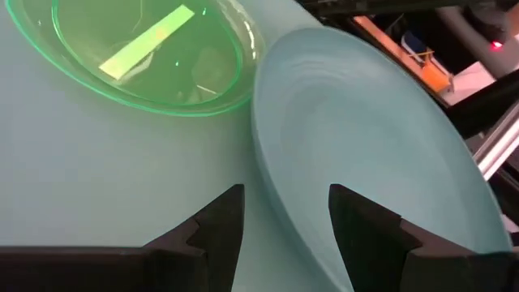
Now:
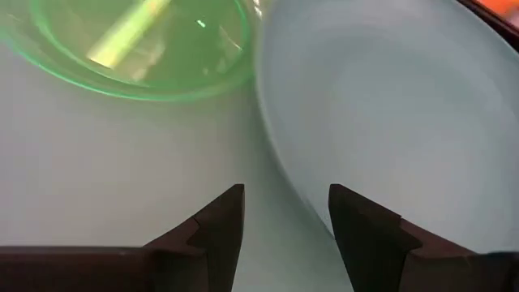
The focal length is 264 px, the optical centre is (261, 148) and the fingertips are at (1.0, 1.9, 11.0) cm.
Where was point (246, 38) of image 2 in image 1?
[239, 74]
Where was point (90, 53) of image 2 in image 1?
[98, 62]
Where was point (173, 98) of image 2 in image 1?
[173, 113]
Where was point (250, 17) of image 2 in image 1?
[246, 59]
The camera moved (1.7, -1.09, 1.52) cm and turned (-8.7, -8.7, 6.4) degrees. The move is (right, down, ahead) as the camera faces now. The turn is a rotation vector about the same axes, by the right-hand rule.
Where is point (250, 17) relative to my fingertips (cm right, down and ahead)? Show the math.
In image 1: (246, 59)
Lens distortion: small
With the camera's turn undone = (246, 59) rotated by (8.7, 8.7, -6.4) degrees = (274, 12)
Parallax in x = 274 − 250 = 24 px
Pixels from centre = 274 − 261 = 13 px
Depth = (focal length × move right − pixels from centre × move ahead) / parallax = (264 × 1.7 − 13 × 1.52) / 24 = (448.8 − 19.76) / 24 = 429.04 / 24 = 17.9 cm
Right of the camera = (x − centre x) × depth / focal length = (250 − 261) × 17.9 / 264 = -0.7 cm
Down from the camera = (y − centre y) × depth / focal length = (17 − 148) × 17.9 / 264 = -8.9 cm
From the fingertips = (right, down, depth) − fingertips = (-0.7, -8.9, 17.9) − (1.0, 1.9, 11.0) = (-1.7, -10.8, 6.9) cm
Between the fingers? no
